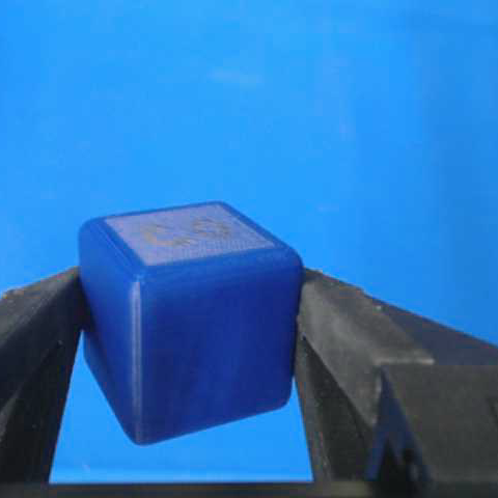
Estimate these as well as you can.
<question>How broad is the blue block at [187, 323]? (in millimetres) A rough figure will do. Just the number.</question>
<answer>48</answer>
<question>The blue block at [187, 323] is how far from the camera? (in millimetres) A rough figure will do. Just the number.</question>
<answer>133</answer>
